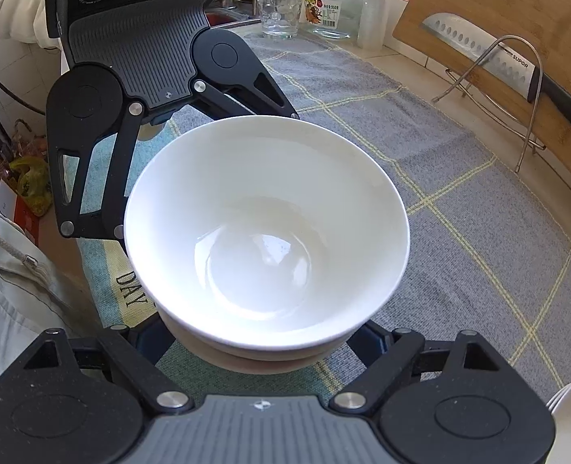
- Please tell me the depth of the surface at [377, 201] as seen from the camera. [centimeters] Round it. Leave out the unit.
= 12
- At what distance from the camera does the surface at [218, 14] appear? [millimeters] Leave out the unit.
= 594
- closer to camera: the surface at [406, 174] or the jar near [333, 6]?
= surface at [406, 174]
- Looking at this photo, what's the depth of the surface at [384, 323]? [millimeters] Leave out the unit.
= 180
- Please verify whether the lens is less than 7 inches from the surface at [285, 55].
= No.
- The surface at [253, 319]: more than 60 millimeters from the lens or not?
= Yes.
